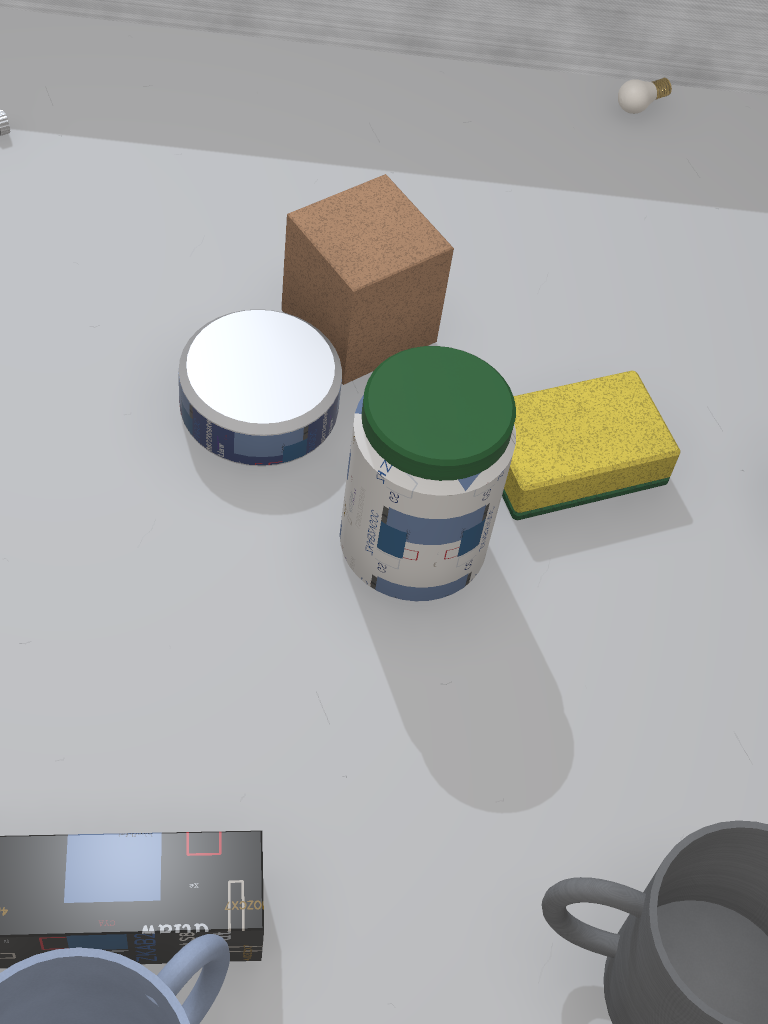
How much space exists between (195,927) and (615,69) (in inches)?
37.81

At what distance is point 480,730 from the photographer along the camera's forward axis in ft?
2.401

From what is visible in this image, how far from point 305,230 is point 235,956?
1.206 ft

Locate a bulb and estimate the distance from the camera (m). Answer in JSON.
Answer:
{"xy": [642, 94], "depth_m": 0.981}

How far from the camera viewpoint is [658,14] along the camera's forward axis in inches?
51.47

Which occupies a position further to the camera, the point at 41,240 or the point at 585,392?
the point at 41,240

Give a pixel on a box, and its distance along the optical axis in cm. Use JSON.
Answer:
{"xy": [366, 273], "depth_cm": 79.1}

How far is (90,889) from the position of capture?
0.630 m

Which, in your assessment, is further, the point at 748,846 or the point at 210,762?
the point at 210,762

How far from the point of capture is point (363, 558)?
0.752 m

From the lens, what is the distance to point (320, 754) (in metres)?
0.717

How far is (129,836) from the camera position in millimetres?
645

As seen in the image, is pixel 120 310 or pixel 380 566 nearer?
pixel 380 566

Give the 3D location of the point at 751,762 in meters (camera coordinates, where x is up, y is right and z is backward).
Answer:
(-0.119, 0.175, -0.736)

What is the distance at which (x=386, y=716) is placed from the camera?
0.731 metres

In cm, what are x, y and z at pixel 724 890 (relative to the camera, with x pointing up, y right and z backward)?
(-16.6, 14.9, -67.6)

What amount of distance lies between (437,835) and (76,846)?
0.535ft

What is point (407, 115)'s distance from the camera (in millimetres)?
976

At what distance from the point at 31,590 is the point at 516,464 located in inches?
9.83
